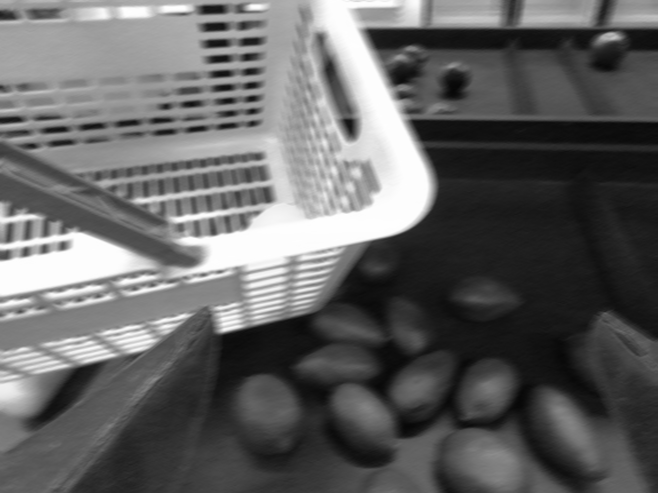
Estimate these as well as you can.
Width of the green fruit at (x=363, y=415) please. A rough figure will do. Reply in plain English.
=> 2in wide.
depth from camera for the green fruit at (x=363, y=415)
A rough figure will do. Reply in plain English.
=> Around 16in.
